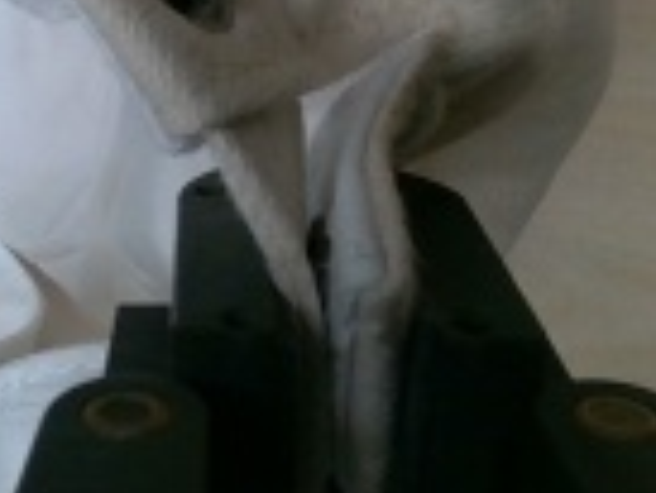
- is the surface at x=610, y=404 closer than 3.7 centimeters to the camera
= no
- is the surface at x=605, y=284 closer than 53 centimeters to the camera
= yes
- is the surface at x=356, y=31 closer than 8 centimeters to the camera
= no
- is the surface at x=418, y=289 closer than 5.5 centimeters to the camera
= no
